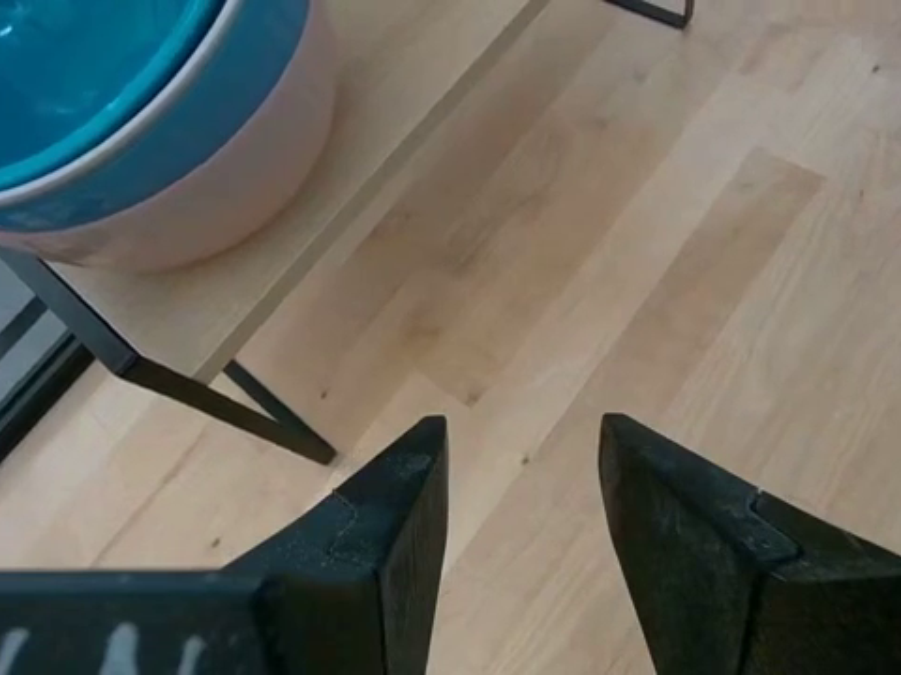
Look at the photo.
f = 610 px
The lateral correction needed for the blue bowl near column 10, row 77 is to the left.
Ignoring sideways offset, the blue bowl near column 10, row 77 is ahead of the fingertips along the gripper's pointing direction by 149 millimeters.
Seen from the hand camera, aiming at the blue bowl near column 10, row 77 calls for a shift up.
